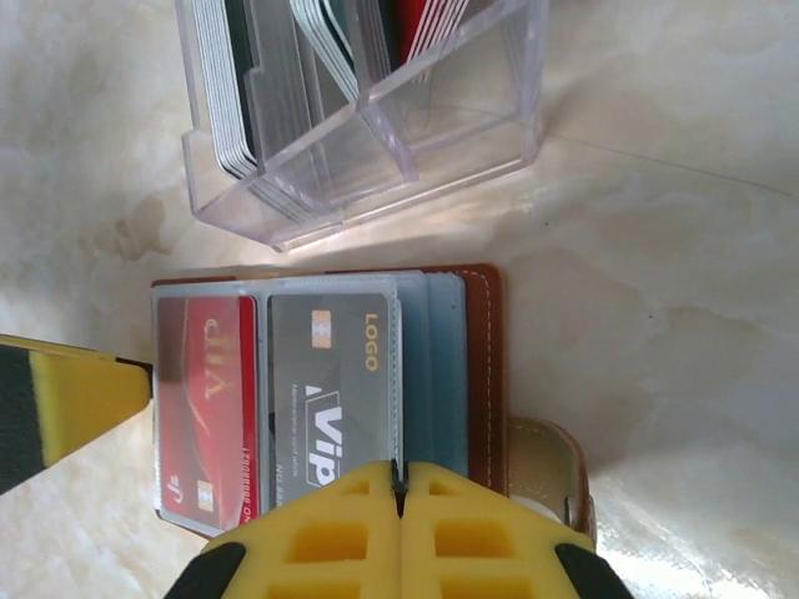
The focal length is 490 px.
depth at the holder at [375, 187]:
0.145 meters
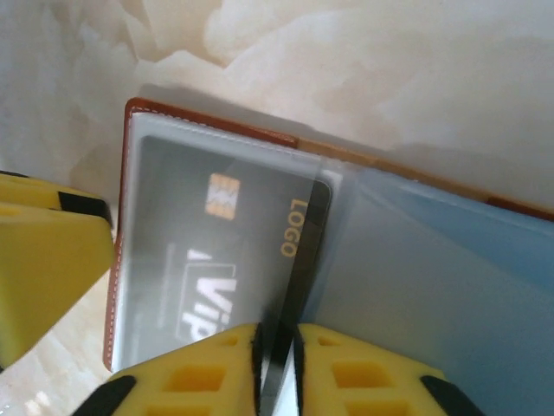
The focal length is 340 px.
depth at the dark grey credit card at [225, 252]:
0.097 meters
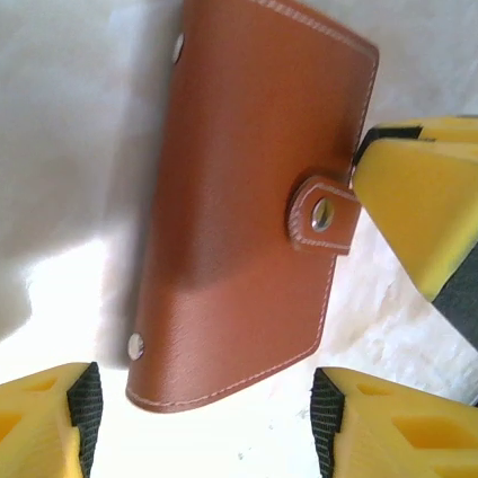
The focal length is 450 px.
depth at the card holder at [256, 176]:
0.111 meters
